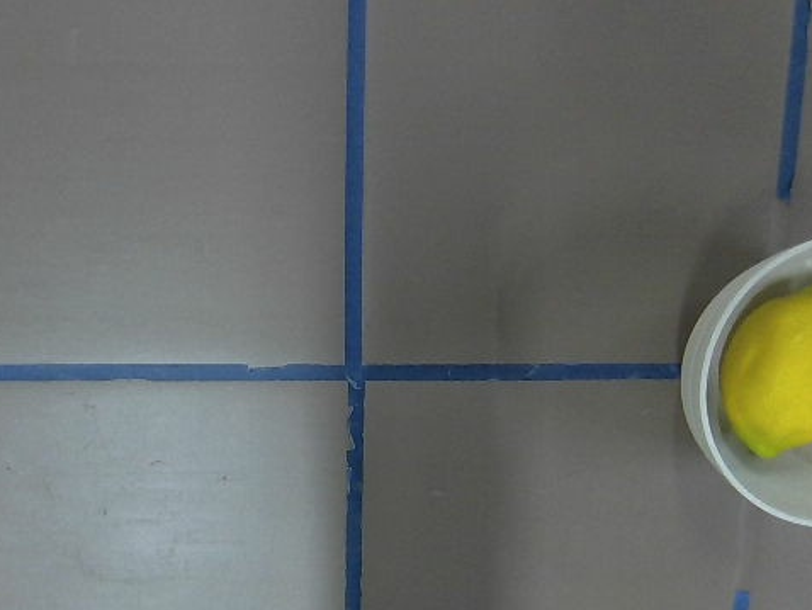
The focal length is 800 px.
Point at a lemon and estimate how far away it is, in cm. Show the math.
Pixel: (775, 362)
Edges: (775, 299), (775, 456)
Apparent span = 456 - 299 = 157 px
Physical span: about 9.0 cm
Distance = focal length * physical span / apparent span = 800 * 9.0 / 157 = 45.9 cm
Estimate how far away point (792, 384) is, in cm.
43.0
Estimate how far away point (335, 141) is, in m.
0.441
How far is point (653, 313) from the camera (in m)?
0.462
